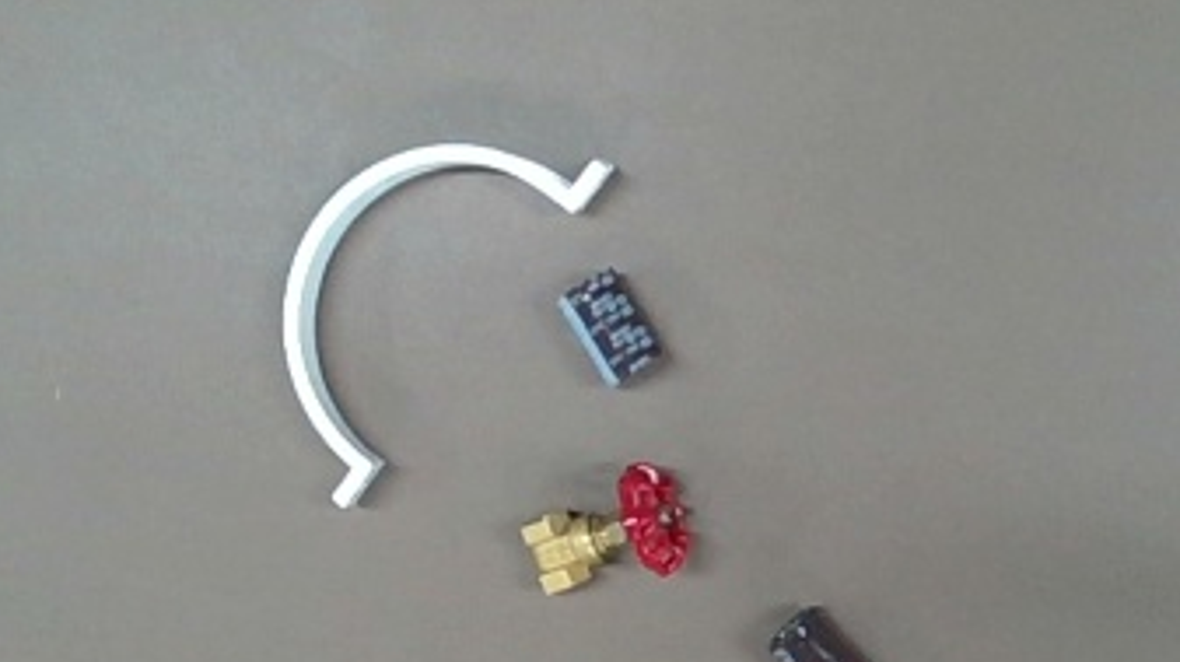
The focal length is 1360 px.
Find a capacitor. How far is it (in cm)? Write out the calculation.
Location: (625, 327)
Opposite edges: (585, 283), (640, 372)
Size in the image = sqrt((640 - 585)^2 + (372 - 283)^2) = 105 px
Physical size ≈ 4.7 cm
Depth = focal length * physical size / size in the image = 1360 * 4.7 / 105 = 60.9 cm
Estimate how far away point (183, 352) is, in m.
0.654
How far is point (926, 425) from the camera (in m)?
0.629
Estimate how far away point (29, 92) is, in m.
0.645
